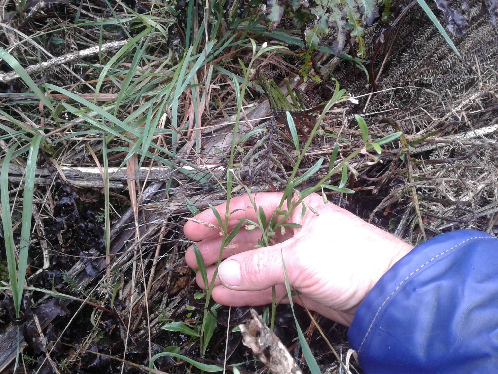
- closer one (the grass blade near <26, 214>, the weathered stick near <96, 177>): grass blade
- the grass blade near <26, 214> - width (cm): 0.7
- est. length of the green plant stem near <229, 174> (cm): 21.5
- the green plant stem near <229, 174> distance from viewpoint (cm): 26.5
